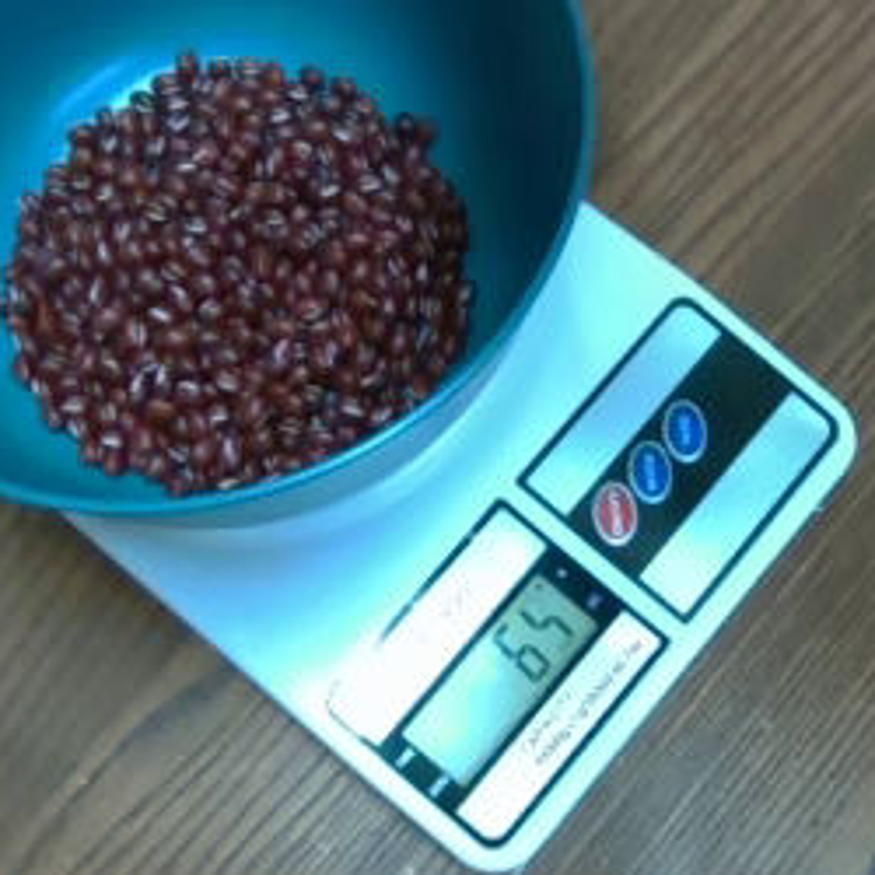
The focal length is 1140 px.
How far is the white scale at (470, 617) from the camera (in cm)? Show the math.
True span ~ 15.1 cm
Edges: (287, 708), (667, 264)
Apparent span = sqrt((667 - 287)**2 + (708 - 264)**2) = 584 px
Distance = focal length * true span / apparent span = 1140 * 15.1 / 584 = 29.5 cm
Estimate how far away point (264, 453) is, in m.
0.261
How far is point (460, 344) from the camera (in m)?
0.269
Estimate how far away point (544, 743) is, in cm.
27.7
